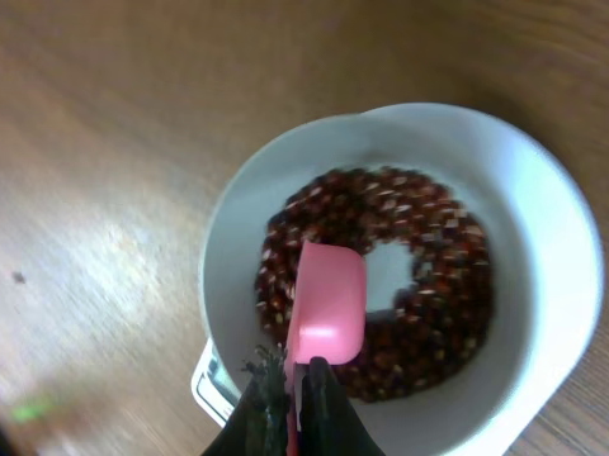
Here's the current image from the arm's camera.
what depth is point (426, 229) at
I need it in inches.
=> 6.6
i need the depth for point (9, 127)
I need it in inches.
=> 14.7
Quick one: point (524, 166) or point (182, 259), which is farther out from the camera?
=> point (182, 259)
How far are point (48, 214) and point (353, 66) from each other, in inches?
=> 11.2
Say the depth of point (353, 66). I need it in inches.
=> 9.0
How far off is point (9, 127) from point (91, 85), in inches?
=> 4.6
